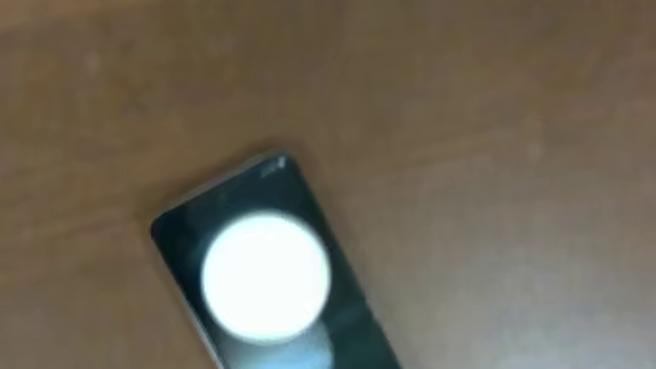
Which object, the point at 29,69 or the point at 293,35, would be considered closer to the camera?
the point at 29,69

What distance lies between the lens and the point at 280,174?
269 millimetres

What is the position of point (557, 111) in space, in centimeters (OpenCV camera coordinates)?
(10.8, -3.4, 31.5)

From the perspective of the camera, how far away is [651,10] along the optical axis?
33.0 cm

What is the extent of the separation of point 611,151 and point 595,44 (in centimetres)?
5.2

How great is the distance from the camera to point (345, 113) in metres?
0.287

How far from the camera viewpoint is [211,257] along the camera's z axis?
26.0cm

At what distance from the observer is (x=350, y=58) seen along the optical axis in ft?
0.947

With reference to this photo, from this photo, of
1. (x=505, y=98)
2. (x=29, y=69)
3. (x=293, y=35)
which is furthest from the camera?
(x=505, y=98)

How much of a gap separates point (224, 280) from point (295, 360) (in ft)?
0.156

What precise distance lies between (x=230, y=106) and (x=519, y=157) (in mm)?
139

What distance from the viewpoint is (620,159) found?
32.4 centimetres

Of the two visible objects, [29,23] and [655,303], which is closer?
[29,23]

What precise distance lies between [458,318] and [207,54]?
168 mm

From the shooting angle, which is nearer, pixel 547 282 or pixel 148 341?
pixel 148 341

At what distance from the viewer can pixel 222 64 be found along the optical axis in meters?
0.273

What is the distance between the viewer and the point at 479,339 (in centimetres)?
30.3

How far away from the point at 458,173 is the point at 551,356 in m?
0.101

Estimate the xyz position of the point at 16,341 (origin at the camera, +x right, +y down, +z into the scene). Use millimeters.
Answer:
(-133, 67, 247)

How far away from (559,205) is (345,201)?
4.20 inches

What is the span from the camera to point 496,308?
12.02 inches

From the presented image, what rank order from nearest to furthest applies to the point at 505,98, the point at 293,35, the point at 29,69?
the point at 29,69 < the point at 293,35 < the point at 505,98

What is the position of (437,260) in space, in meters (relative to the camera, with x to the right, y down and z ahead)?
(0.050, 0.036, 0.298)
